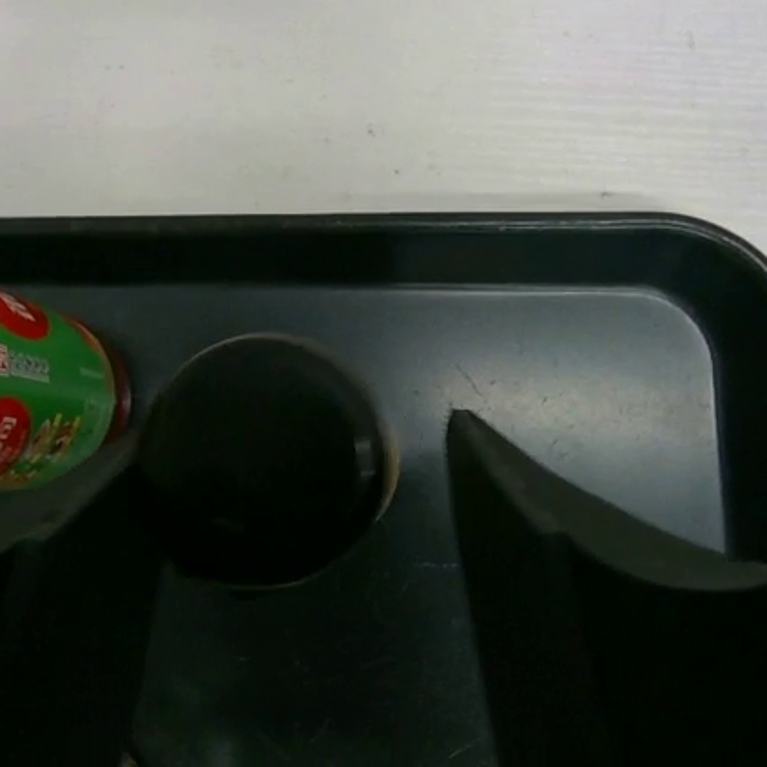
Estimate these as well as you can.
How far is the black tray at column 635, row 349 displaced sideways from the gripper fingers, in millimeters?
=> right by 94
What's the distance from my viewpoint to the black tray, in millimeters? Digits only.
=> 209
